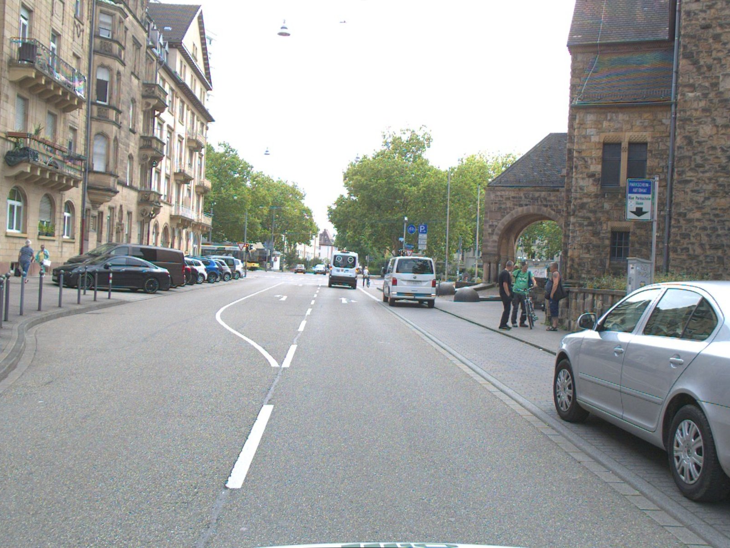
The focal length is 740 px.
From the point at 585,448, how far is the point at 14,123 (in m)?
29.8

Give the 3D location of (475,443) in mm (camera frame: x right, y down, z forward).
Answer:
(974, 1425, 6538)

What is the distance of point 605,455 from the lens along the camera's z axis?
617 cm

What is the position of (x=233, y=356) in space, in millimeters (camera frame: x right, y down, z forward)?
(-2105, 1257, 11760)

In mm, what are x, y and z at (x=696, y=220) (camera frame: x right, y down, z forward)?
(9599, -1477, 21427)

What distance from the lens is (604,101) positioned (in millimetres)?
24611

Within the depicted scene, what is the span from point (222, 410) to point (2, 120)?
26.2 meters

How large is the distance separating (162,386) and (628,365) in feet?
17.7

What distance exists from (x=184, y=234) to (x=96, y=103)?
2814 cm

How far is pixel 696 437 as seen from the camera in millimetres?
5071

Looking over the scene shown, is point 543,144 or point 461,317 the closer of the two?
point 461,317

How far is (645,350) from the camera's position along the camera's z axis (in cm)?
590

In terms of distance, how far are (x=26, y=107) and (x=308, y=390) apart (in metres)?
27.8

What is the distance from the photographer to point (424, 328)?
60.1ft

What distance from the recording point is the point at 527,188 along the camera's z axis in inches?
1889

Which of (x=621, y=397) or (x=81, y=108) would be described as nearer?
(x=621, y=397)

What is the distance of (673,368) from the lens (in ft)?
17.9

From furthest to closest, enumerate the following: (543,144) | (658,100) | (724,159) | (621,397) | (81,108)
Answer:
(543,144) → (81,108) → (658,100) → (724,159) → (621,397)

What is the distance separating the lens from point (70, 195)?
3815cm

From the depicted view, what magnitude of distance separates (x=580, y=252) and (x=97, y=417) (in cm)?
2049

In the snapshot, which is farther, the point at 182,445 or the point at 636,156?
the point at 636,156

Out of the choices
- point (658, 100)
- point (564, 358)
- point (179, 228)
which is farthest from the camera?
point (179, 228)

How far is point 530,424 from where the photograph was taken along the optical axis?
291 inches
